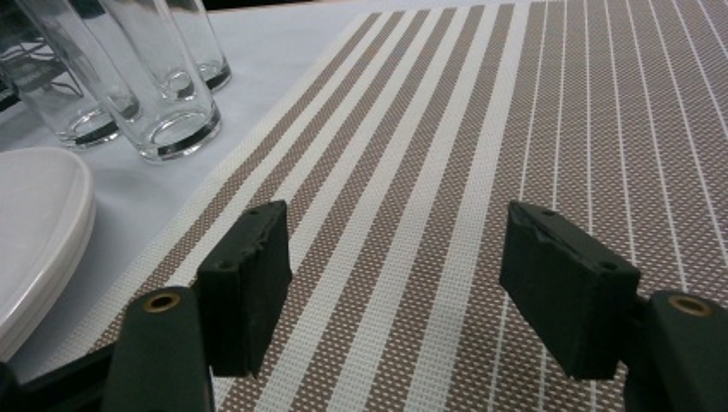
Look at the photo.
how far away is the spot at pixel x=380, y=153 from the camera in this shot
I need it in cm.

19.5 cm

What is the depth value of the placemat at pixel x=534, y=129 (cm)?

18.4 cm

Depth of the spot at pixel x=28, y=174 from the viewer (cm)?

22.3 cm

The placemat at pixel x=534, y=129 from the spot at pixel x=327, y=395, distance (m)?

0.153 m

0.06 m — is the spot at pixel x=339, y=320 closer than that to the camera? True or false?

false

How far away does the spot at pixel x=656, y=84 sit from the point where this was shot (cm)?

18.9 cm

